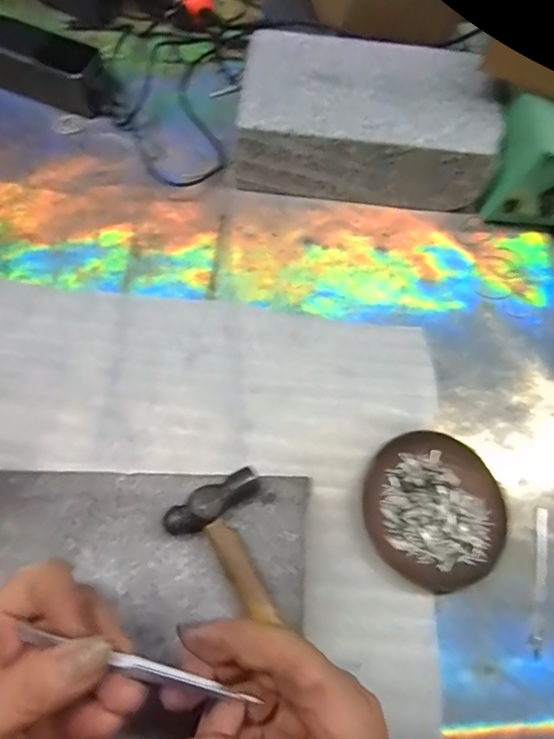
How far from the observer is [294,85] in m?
0.453

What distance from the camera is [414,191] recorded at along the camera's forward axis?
0.485 m

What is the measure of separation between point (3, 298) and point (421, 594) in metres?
0.425

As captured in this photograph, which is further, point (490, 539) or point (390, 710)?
point (490, 539)

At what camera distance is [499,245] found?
498 mm

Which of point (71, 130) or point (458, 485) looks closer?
point (458, 485)

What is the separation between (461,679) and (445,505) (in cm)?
11.9

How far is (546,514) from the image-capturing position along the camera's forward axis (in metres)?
0.387

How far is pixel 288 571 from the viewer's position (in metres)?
0.305

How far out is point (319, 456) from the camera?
0.386 meters

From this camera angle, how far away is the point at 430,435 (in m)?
0.395

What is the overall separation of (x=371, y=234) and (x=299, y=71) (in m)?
0.171

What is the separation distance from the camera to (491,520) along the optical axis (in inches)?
14.69

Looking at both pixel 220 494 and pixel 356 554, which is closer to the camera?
pixel 220 494

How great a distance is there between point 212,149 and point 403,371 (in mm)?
335

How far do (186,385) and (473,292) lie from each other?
29.4cm

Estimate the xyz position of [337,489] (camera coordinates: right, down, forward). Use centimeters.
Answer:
(4.8, 9.5, 37.5)

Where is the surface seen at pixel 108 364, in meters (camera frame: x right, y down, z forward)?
(-0.143, -0.004, 0.403)

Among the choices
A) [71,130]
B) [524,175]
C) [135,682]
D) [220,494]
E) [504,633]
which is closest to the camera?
[135,682]

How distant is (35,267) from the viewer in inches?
17.60

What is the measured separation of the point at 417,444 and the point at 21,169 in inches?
18.84

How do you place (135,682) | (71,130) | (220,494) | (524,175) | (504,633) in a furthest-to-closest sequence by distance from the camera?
(71,130) → (524,175) → (504,633) → (220,494) → (135,682)

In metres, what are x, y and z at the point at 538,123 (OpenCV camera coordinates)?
(0.239, -0.225, 0.432)
